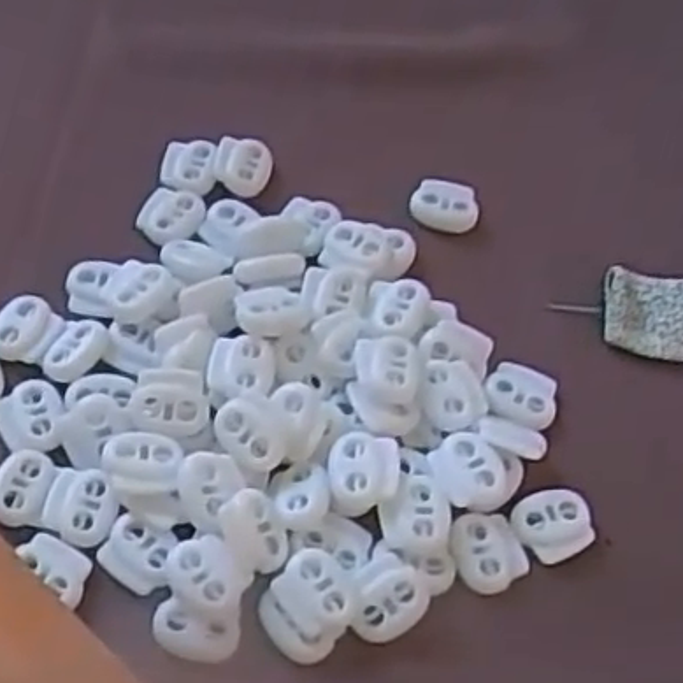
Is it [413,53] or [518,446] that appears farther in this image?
[413,53]

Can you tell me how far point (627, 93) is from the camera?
41.8 cm

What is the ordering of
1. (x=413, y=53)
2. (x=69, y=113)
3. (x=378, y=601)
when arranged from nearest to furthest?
(x=378, y=601)
(x=413, y=53)
(x=69, y=113)

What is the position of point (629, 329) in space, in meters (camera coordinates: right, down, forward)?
(0.089, -0.004, 0.342)

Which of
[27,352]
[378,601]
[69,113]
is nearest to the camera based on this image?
[378,601]

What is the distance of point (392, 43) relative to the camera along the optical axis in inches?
15.72

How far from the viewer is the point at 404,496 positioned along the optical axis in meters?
0.291

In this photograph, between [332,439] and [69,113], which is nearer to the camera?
[332,439]

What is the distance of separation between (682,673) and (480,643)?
53 mm

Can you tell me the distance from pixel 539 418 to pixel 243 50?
180 millimetres

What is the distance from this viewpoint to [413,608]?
0.281m

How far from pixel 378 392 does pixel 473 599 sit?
0.062 metres

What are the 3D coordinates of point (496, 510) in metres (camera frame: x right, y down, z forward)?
(0.043, 0.047, 0.302)

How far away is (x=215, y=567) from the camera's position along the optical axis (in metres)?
0.273

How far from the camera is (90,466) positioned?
0.291m

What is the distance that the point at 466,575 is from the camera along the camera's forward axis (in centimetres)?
29.2

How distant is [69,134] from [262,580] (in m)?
0.362

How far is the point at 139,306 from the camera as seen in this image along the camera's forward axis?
1.032 feet

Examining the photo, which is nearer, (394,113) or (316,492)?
(316,492)

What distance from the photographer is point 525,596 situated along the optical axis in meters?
0.294

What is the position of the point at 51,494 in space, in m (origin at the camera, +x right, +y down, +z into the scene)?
(-0.079, 0.042, 0.286)

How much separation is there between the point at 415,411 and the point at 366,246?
5.9cm

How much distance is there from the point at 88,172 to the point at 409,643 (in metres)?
0.396
